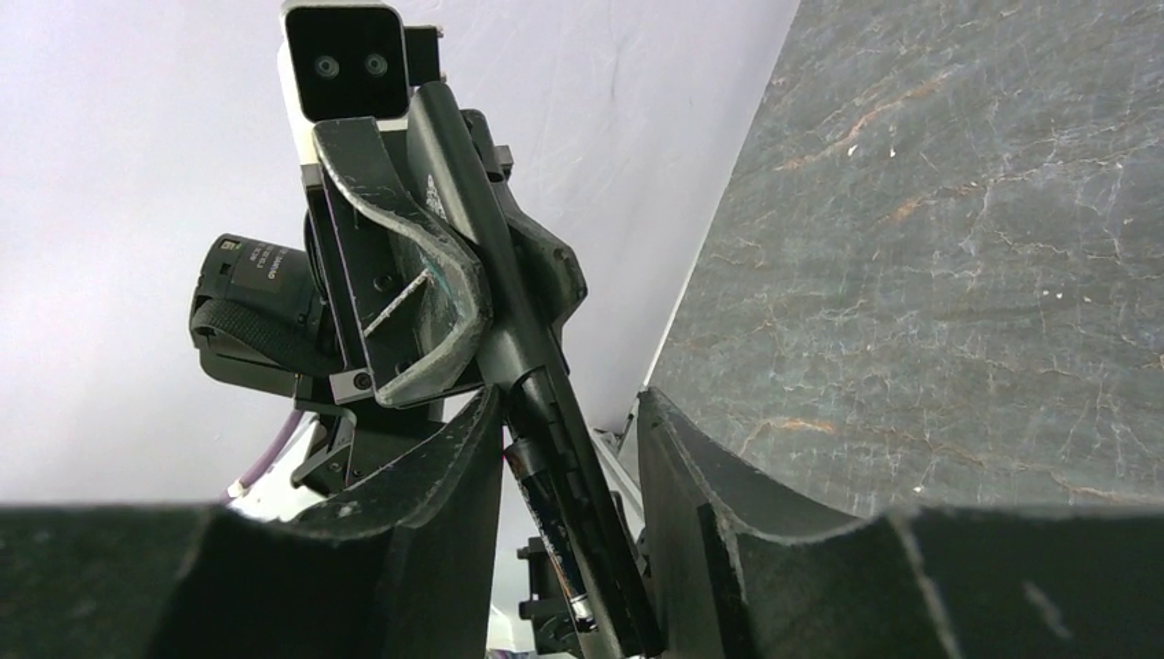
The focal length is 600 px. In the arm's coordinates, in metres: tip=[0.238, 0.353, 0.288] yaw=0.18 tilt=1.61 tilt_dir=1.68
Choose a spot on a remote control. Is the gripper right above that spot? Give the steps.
Remote control: pixel (529, 378)
Spot straight below the gripper: (572, 398)
Gap right in the image ≈ 0.011 m, after correcting for the viewing angle (in raw pixels, the point is left of the landing spot)
Gap up in the image ≈ -0.008 m, after correcting for the viewing angle (in raw pixels, the point is above the landing spot)
Image right, in the arm's axes = (cos(yaw), sin(yaw)) = (cos(0.18), sin(0.18)) = (0.984, 0.179)
Image up, in the arm's axes = (-sin(yaw), cos(yaw)) = (-0.179, 0.984)
Move = gap right × image right + gap up × image up = 0.011 × (0.984, 0.179) + (-0.008) × (-0.179, 0.984) = (0.012, -0.006) m
Target = tip + move = (0.238, 0.353) + (0.012, -0.006) = (0.250, 0.347) m
Distance to move = √(0.012² + (-0.006)²) = 0.013 m
Lined up (within 0.02 m)? 0.013 < 0.02, so yes
